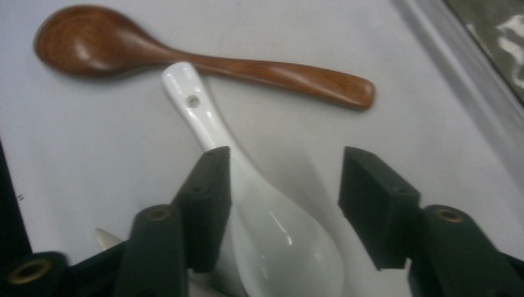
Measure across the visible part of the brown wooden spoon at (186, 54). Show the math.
Physical span ≈ 17.1 cm
Endpoints: (37, 33), (367, 80)
Span in the image = √((367 − 37)² + (80 − 33)²) = 333 px
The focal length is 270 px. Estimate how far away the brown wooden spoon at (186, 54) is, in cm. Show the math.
Distance from the camera = focal length × physical span / span in the image = 270 × 17.1 / 333 = 13.9 cm
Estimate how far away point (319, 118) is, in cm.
13.7
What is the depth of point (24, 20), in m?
0.15
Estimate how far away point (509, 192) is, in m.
0.13
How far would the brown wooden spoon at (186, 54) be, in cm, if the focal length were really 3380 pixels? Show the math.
Distance from the camera = focal length × physical span / span in the image = 3380 × 17.1 / 333 = 173.6 cm
